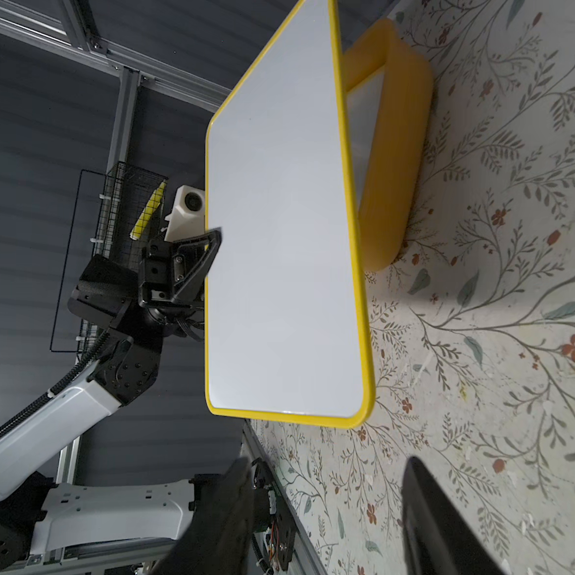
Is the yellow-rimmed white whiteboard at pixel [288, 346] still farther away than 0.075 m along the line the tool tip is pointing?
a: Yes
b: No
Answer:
a
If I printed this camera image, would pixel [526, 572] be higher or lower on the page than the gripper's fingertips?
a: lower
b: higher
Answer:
a
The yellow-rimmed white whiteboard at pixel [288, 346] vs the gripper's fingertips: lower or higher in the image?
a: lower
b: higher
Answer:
b
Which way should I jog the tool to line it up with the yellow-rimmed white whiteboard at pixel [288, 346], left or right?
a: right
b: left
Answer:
b
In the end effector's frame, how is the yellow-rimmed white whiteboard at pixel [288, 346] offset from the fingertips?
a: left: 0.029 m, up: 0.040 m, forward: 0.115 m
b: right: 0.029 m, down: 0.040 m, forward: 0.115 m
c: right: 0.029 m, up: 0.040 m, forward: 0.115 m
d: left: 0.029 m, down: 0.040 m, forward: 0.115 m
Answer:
d
